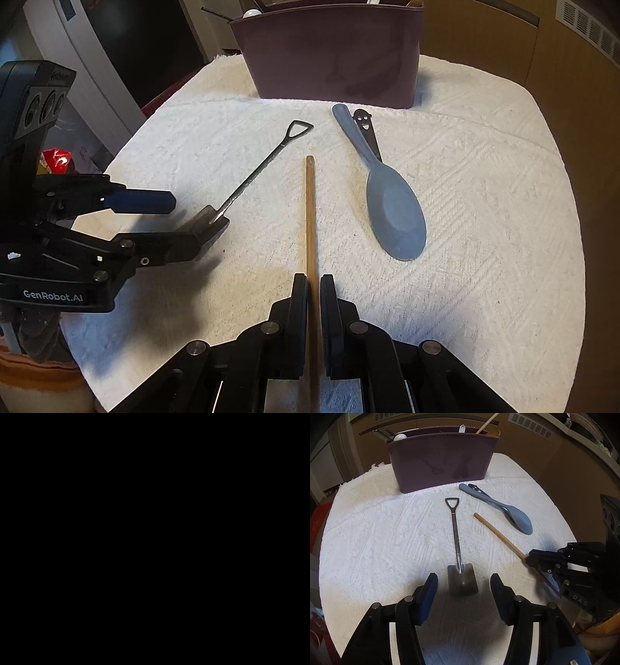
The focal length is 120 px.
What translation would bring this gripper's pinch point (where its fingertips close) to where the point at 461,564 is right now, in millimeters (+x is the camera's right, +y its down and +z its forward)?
(-3, -10, 16)

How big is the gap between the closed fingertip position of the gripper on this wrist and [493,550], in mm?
57

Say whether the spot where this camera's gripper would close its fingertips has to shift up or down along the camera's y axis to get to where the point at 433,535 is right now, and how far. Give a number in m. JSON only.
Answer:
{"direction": "up", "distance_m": 0.047}

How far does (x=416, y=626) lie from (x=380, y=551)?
108 millimetres

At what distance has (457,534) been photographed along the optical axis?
16.4cm

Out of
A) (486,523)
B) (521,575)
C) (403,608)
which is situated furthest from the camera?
(486,523)

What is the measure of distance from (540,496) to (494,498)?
0.513 feet

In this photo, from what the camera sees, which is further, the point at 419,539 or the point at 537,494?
the point at 537,494

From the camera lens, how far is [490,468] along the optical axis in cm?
25.8

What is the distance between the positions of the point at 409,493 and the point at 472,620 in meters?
0.220

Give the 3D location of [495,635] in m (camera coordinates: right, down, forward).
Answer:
(0.038, 0.112, 0.113)

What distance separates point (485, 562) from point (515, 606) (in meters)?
0.085

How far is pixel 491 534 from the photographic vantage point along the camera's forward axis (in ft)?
0.566

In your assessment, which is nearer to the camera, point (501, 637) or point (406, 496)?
point (501, 637)

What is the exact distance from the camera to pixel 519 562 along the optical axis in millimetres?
160

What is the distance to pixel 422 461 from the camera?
5.59 inches

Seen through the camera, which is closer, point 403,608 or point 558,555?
point 403,608

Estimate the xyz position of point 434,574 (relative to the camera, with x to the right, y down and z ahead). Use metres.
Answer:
(-0.029, 0.030, 0.113)

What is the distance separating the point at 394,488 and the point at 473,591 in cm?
22.8

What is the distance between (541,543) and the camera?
0.183 m

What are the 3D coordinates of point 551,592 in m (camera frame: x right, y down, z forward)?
(0.143, 0.078, 0.146)

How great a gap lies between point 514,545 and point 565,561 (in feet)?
0.265

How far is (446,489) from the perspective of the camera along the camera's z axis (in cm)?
20.0

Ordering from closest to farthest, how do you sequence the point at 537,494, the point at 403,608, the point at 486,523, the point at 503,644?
1. the point at 403,608
2. the point at 503,644
3. the point at 486,523
4. the point at 537,494

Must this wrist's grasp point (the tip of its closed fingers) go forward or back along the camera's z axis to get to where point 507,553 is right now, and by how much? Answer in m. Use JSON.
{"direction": "forward", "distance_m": 0.032}

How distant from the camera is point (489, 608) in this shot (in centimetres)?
12.8

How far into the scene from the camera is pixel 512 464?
11.91 inches
